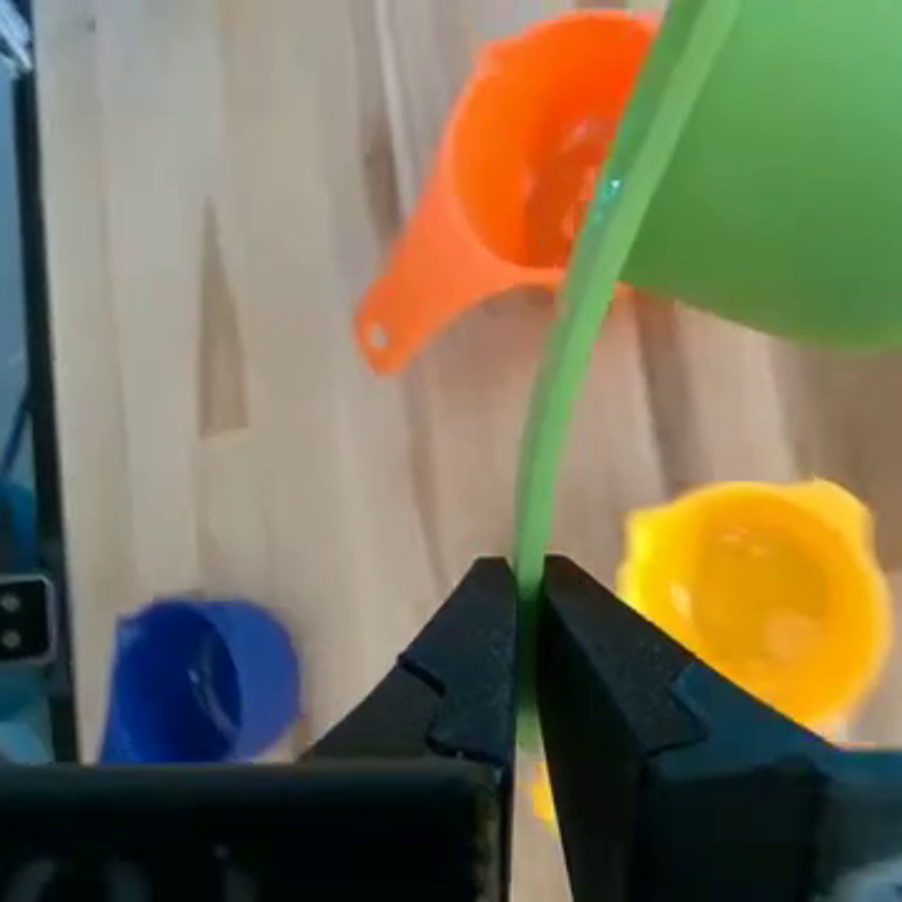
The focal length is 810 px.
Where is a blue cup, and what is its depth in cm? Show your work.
Position in the image: (209, 692)
Edge pixels: (111, 681), (299, 681)
Apparent span = 299 − 111 = 188 px
Real span ≈ 8.2 cm
Depth = focal length × real span ÷ apparent span = 810 × 8.2 ÷ 188 = 35.3 cm
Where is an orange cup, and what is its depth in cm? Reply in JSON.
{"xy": [529, 129], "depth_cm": 28.6}
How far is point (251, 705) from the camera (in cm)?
31.4
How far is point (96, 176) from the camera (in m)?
0.44
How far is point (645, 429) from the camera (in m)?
0.29
